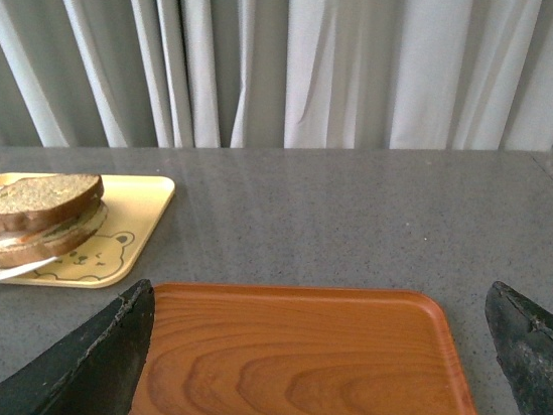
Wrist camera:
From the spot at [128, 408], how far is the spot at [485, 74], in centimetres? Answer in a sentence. The segment joining the spot at [128, 408] and the spot at [485, 74] has a length of 65.0 cm.
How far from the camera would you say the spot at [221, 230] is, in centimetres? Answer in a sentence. In camera coordinates, the spot at [221, 230] has a depth of 51.5 cm.
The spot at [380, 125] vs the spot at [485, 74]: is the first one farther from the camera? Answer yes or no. yes
